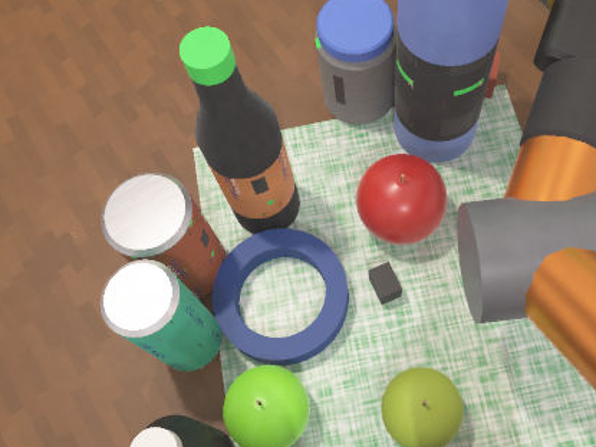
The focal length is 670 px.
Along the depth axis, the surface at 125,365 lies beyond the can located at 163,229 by 9.4 cm.
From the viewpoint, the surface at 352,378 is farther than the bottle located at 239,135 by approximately 8.9 cm.
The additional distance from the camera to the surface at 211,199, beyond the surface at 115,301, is 17.0 cm.
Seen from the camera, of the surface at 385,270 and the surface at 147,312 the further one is the surface at 385,270.
